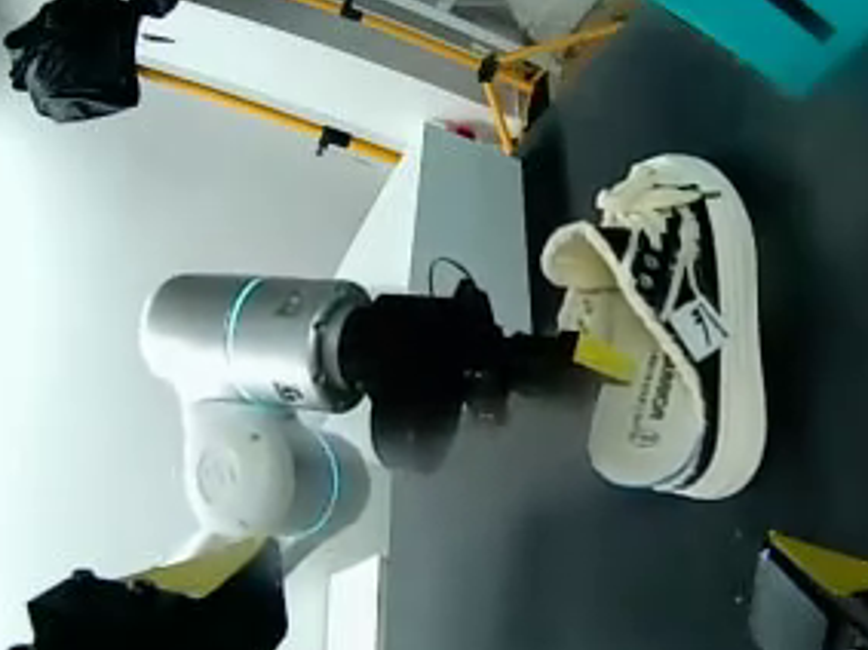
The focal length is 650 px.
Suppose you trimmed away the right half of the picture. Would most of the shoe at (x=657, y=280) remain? no
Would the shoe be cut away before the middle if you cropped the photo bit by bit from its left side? no
